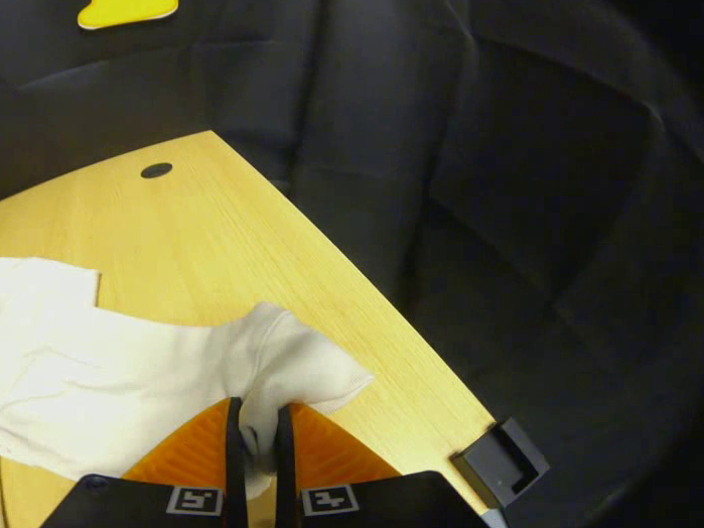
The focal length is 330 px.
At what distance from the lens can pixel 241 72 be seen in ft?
1.579

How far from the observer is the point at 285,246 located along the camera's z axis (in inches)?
12.17

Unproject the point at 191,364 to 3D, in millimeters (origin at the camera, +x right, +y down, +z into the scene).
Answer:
(-97, 73, 176)

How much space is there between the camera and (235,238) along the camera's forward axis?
1.016 feet

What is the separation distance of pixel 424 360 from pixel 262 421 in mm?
146

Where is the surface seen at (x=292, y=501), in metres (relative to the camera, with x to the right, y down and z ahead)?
(-0.009, 0.072, 0.064)

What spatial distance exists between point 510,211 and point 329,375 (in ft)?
1.451

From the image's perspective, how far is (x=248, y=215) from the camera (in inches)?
13.48

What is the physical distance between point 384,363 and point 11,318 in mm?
322

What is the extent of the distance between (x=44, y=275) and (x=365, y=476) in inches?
13.40

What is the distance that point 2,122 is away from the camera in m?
0.226

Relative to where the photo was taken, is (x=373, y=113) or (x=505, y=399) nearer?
(x=373, y=113)

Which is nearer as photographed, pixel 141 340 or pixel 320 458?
pixel 320 458

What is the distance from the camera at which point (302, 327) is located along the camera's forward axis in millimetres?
181

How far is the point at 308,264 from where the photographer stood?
0.964 feet

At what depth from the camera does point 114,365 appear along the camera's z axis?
163 millimetres

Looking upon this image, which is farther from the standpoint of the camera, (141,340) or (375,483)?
(141,340)

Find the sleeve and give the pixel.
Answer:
(273, 363)
